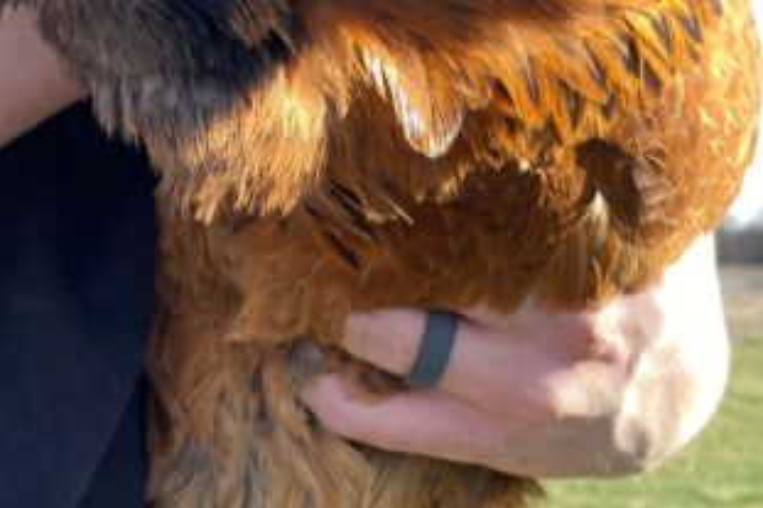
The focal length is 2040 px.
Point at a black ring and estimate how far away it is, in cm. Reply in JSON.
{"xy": [433, 349], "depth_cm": 52.5}
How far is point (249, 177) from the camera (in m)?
0.471
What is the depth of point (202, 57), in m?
0.466
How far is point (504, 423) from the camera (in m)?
0.543
